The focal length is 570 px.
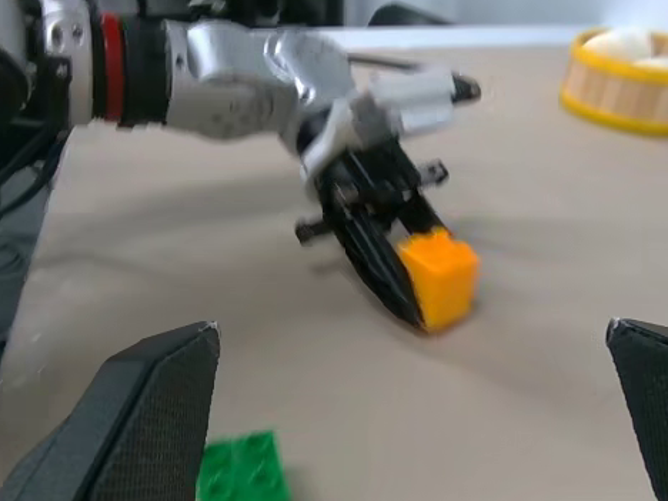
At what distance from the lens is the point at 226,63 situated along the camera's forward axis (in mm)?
309

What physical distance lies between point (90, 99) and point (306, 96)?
4.50 inches

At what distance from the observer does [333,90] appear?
33.8 cm

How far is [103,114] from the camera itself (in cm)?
30.9

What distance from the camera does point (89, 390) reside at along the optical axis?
7.1 cm

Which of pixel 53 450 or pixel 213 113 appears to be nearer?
pixel 53 450

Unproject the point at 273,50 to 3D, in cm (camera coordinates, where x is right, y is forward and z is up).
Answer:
(-3.5, 33.3, 11.5)

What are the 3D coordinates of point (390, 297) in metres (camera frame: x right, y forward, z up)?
(0.030, 0.299, -0.025)

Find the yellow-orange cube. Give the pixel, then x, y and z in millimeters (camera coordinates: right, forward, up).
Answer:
[438, 277], at (53, 281, -14)

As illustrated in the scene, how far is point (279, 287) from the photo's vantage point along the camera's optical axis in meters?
0.329

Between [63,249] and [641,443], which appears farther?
[63,249]

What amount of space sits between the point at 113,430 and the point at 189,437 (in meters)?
0.021

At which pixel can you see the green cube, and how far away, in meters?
[243, 497], 0.185 meters

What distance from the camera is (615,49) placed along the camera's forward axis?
23.58 inches

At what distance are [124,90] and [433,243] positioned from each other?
0.591 feet

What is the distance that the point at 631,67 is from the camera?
1.793 ft

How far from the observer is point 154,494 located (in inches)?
2.78

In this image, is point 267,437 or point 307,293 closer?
point 267,437
